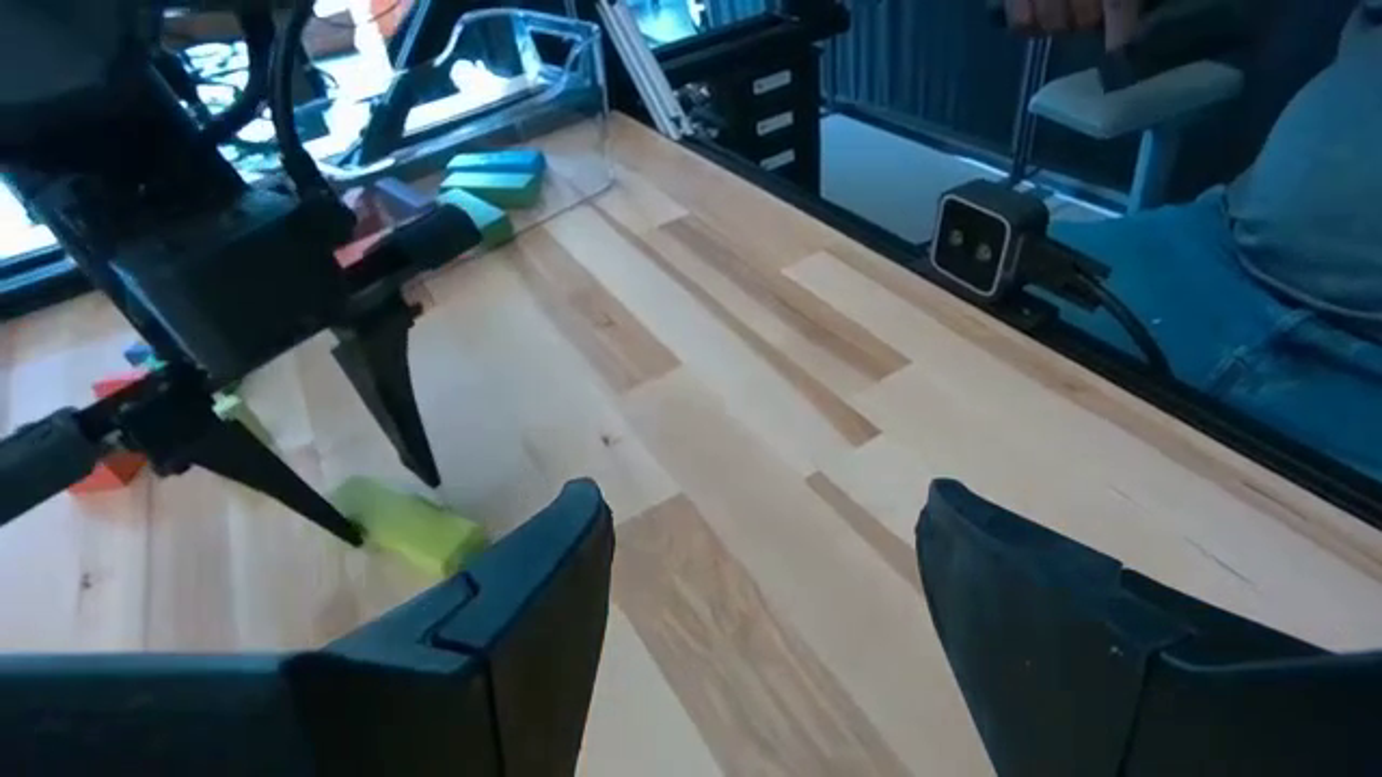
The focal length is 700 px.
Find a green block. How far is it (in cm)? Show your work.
Location: (411, 527)
Opposite edges: (394, 552), (421, 497)
Size in pixels = √((421 - 394)² + (552 - 497)²) = 61 px
Actual size ≈ 2.4 cm
Distance = focal length · actual size / size in pixels = 700 · 2.4 / 61 = 27.5 cm
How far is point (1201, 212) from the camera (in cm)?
64.6
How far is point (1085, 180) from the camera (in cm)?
198.2
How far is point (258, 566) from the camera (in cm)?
29.5
